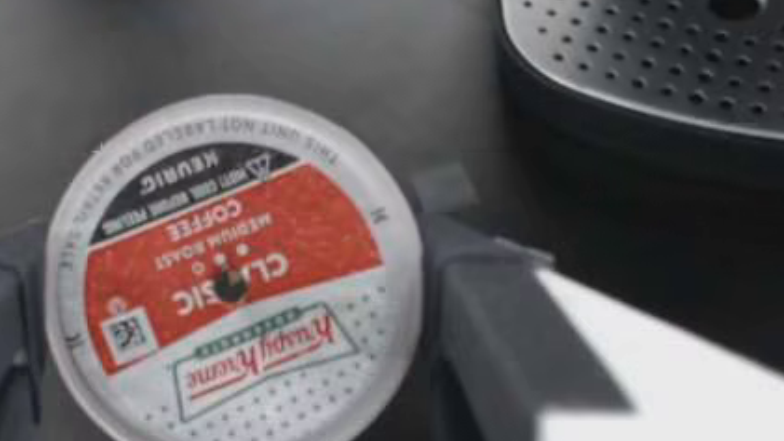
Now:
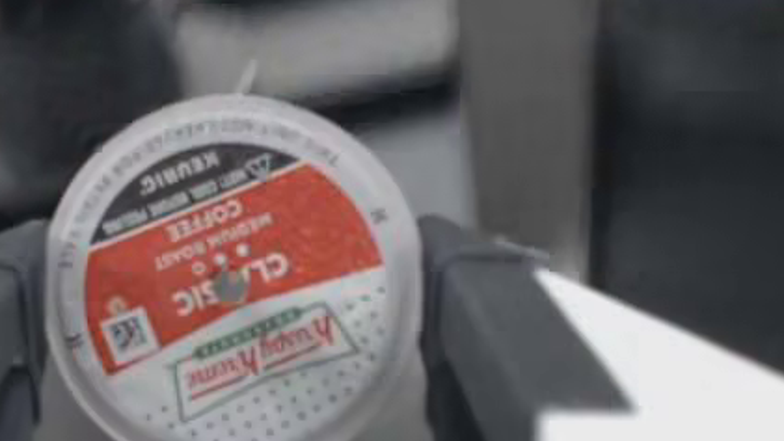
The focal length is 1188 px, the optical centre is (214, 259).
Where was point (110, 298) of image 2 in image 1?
moved
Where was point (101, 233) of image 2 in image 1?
moved
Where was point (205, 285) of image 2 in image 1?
moved
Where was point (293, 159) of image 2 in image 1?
moved
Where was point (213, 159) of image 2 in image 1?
moved
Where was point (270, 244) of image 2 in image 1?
moved
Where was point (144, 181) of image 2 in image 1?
moved
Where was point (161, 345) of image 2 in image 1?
moved
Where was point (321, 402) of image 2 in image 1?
moved
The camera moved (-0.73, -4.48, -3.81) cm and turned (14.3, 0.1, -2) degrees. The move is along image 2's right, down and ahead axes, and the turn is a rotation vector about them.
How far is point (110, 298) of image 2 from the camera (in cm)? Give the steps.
In image 1: it moved, so can't triangulate
Depth by eye ≈ 12.2 cm
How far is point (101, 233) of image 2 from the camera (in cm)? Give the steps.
In image 1: it moved, so can't triangulate
Depth by eye ≈ 12.3 cm
